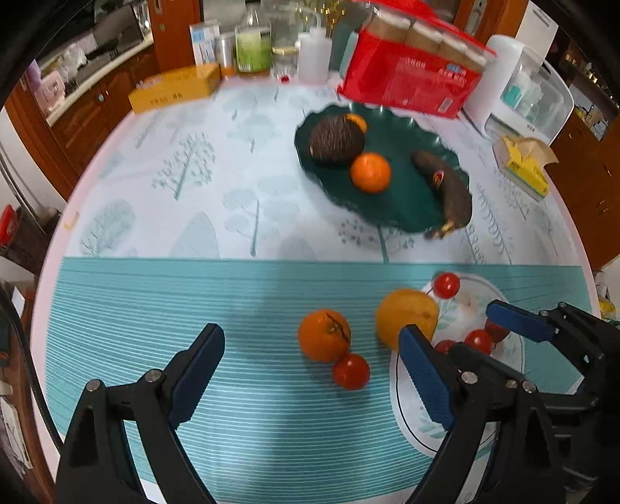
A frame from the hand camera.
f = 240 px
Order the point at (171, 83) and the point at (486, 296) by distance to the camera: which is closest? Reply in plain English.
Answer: The closer one is the point at (486, 296).
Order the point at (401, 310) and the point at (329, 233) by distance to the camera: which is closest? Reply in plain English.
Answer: The closer one is the point at (401, 310).
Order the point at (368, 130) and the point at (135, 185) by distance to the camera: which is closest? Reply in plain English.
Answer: The closer one is the point at (135, 185).
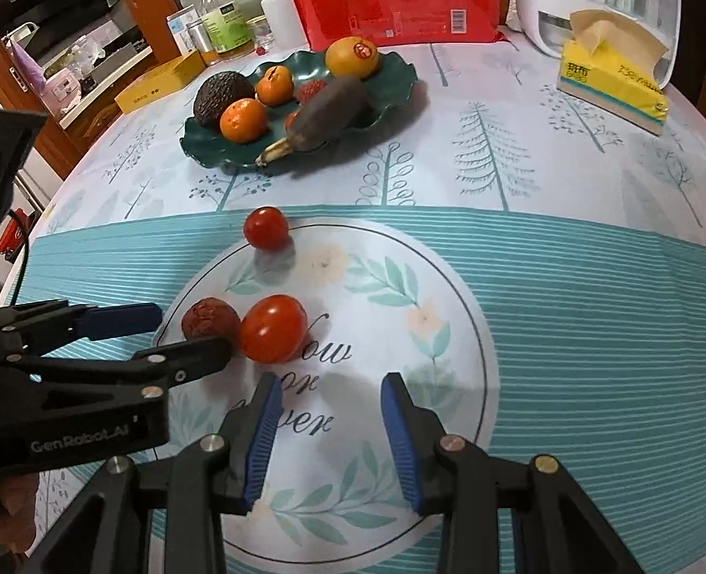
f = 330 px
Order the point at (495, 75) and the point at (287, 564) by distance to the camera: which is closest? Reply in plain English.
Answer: The closer one is the point at (287, 564).
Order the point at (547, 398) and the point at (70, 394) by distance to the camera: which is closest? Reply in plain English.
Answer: The closer one is the point at (70, 394).
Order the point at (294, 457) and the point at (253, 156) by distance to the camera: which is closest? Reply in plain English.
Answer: The closer one is the point at (294, 457).
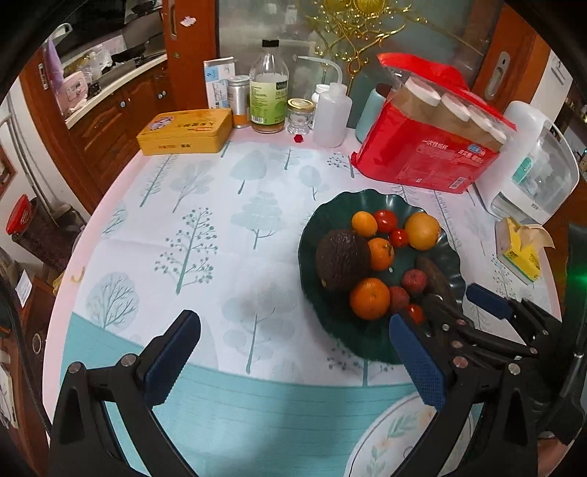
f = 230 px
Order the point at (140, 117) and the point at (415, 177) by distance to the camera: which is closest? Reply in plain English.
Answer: The closer one is the point at (415, 177).
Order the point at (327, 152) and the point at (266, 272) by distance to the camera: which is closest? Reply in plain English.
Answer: The closer one is the point at (266, 272).
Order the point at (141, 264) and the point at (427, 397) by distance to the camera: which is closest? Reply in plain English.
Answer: The closer one is the point at (427, 397).
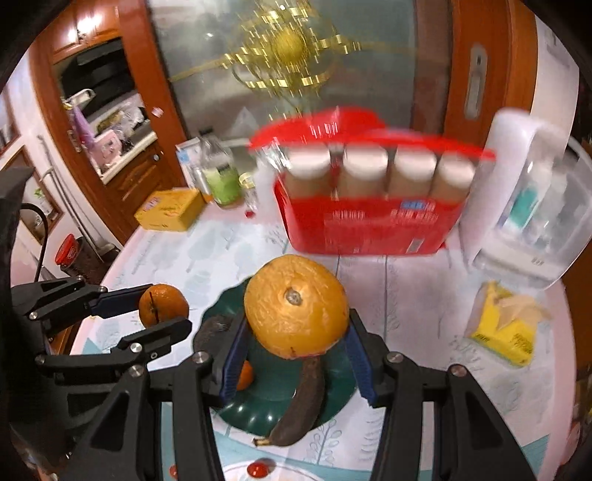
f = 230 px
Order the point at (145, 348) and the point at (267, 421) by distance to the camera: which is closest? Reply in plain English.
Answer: The closer one is the point at (145, 348).
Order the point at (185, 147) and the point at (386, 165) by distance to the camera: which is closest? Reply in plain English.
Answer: The closer one is the point at (386, 165).
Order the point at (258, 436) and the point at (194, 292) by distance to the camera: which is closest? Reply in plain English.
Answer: The closer one is the point at (258, 436).
